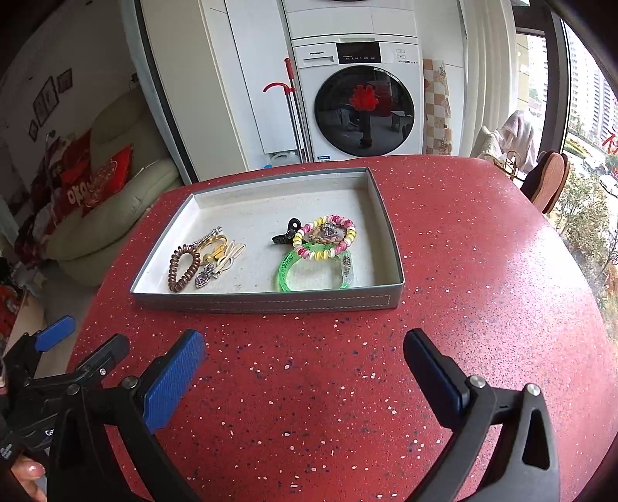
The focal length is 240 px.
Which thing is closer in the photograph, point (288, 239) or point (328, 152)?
point (288, 239)

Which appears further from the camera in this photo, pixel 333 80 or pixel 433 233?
pixel 333 80

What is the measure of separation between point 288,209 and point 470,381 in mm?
301

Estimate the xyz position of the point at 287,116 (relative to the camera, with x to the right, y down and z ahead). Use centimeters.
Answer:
(-7.7, -74.3, 103.8)

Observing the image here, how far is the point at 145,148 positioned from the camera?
103.7cm

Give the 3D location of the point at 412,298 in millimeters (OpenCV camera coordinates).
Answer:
(103, 33, 205)

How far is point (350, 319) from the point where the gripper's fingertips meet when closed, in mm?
86

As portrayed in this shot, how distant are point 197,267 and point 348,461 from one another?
0.258 metres

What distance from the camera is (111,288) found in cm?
29.8

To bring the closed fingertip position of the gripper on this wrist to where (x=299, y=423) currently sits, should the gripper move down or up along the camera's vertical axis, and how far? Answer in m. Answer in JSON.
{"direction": "down", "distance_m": 0.083}

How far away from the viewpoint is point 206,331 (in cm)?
21.8

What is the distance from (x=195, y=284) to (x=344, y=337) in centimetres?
17.3

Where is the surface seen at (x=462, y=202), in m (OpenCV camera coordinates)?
(0.236, -0.091, 0.286)

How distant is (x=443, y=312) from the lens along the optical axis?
0.188m

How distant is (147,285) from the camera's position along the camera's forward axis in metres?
0.253

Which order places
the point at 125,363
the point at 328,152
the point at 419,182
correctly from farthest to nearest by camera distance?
the point at 328,152, the point at 419,182, the point at 125,363

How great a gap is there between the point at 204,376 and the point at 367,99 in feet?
3.929

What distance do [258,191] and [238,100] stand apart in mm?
890

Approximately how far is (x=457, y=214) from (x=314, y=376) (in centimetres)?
27.4

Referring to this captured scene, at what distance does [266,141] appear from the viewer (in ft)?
3.797

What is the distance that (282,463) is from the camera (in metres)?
0.128

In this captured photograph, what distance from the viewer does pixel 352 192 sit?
1.093ft

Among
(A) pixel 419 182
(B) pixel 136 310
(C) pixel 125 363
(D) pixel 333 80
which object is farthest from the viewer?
(D) pixel 333 80

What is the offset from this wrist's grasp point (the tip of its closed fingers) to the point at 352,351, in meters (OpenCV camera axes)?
(0.040, 0.036, 0.053)

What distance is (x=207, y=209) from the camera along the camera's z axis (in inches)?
14.82

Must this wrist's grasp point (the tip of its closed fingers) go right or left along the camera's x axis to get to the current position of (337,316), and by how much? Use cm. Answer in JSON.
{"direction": "right", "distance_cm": 3.0}

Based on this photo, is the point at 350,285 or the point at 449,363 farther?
the point at 350,285
